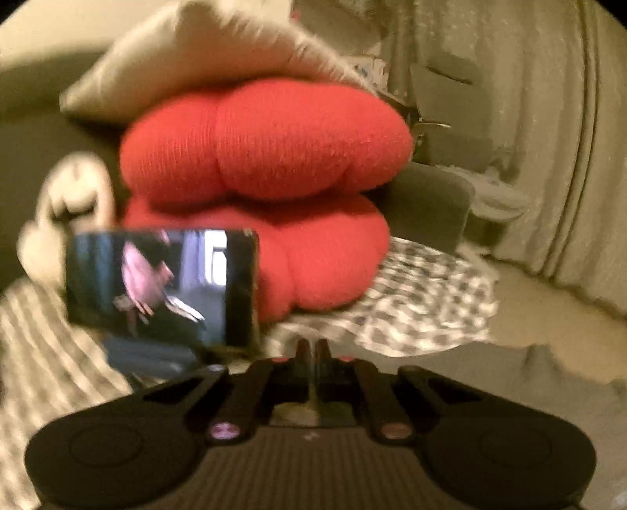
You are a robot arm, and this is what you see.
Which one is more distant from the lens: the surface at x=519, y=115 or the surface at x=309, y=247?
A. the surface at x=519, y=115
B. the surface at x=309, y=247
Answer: A
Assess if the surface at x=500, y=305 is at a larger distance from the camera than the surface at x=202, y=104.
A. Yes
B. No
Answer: A
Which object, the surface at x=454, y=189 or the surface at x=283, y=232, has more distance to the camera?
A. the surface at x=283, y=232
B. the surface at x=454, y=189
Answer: B
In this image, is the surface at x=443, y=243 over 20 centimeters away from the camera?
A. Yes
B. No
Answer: A
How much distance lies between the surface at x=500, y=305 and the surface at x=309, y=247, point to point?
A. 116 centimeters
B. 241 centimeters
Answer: A
